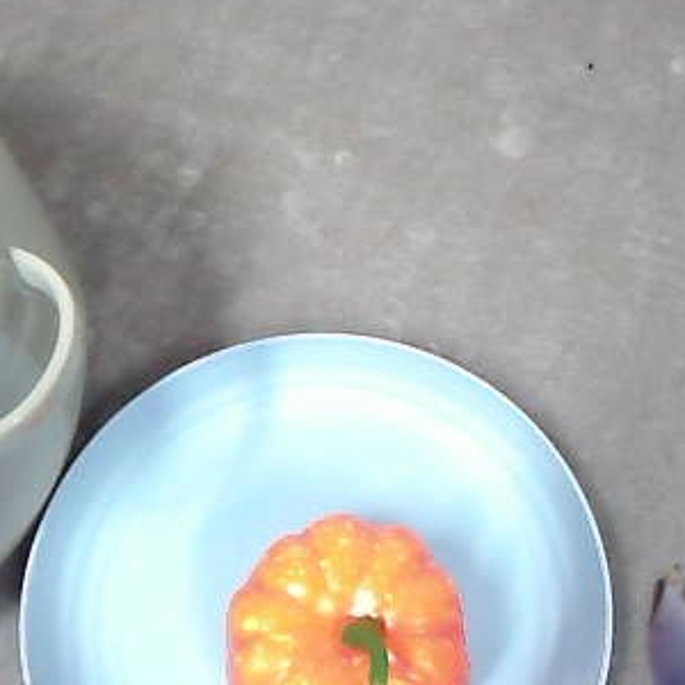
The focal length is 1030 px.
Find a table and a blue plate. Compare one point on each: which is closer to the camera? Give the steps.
Table: pixel (587, 138), depth ≈ 45.6 cm
Blue plate: pixel (154, 546), depth ≈ 38.7 cm
Comparison: 38.7 < 45.6
Answer: blue plate
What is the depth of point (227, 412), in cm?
40.1
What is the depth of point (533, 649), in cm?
35.8
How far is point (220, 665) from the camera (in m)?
0.365
